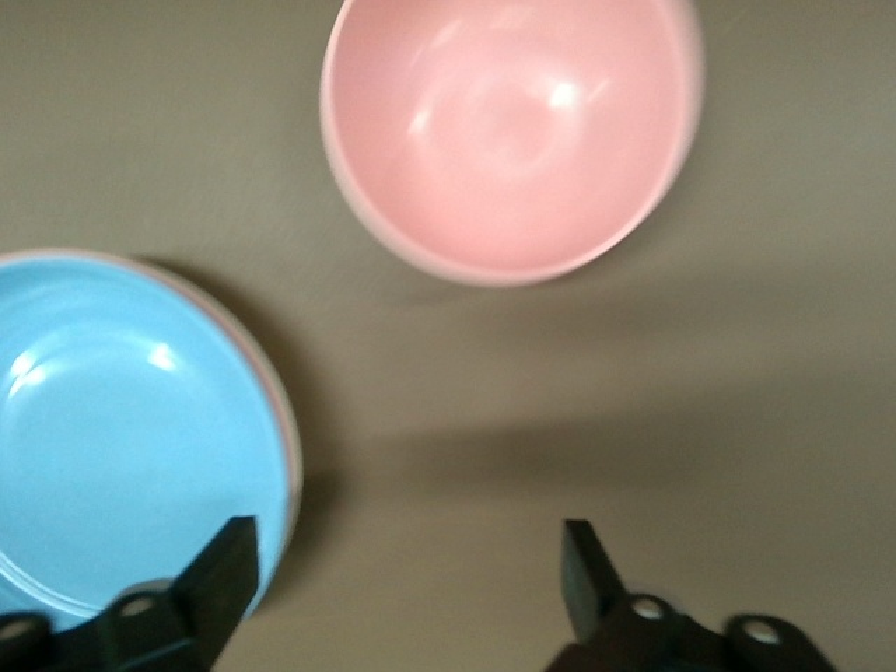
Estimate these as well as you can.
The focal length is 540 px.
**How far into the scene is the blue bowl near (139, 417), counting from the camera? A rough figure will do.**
11 inches.

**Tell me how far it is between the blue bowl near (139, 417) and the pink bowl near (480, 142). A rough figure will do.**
9 inches.

